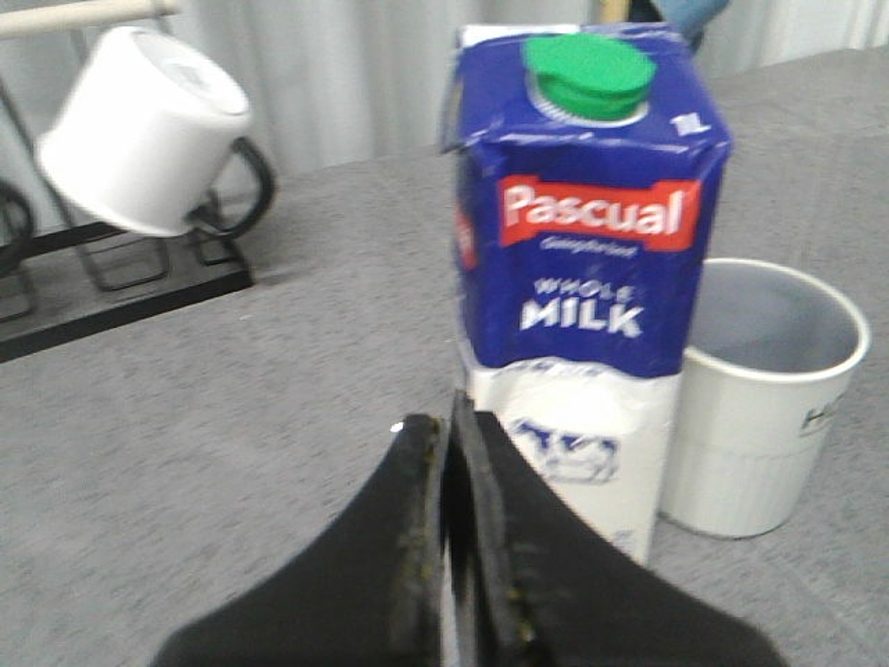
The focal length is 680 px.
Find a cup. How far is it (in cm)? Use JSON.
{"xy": [779, 341], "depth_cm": 30.0}
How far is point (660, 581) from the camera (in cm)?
6.7
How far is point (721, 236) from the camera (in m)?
0.507
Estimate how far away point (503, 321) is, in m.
0.209
